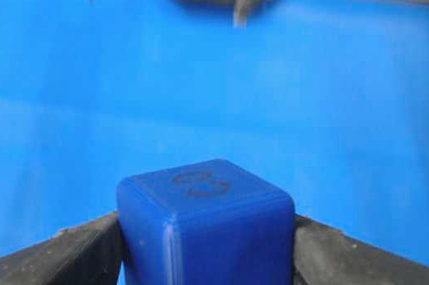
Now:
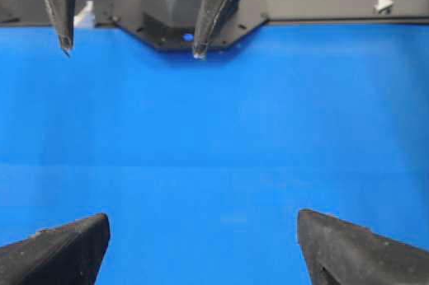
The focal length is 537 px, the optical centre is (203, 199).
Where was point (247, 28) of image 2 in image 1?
out of view
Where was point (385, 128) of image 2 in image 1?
[404, 114]
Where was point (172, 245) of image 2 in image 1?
hidden
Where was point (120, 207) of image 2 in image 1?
[122, 159]
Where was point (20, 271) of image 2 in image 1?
on the gripper
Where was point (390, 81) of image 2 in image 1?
[416, 65]
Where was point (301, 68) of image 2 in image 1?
[326, 38]
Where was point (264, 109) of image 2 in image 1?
[282, 77]
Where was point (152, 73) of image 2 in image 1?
[169, 20]
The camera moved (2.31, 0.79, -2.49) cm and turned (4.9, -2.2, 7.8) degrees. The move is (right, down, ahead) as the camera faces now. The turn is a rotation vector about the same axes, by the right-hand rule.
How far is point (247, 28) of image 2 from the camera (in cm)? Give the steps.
Same point in image 1: out of view, so can't triangulate
Depth ≈ 65.7 cm
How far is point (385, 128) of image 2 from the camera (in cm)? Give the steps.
Same point in image 1: (404, 114)
Lens distortion: small
Without the rotation = (404, 114) rotated by (-4.9, 2.2, -7.8) degrees = (415, 132)
Parallax in x = 415 − 385 = 30 px
Pixels from centre = 415 − 203 = 212 px
Depth = (focal length × move right − pixels from centre × move ahead) / parallax = (537 × 2.31 − 212 × (-2.49)) / 30 = (1240.47 − (-527.88)) / 30 = 1768.35 / 30 = 58.9 cm
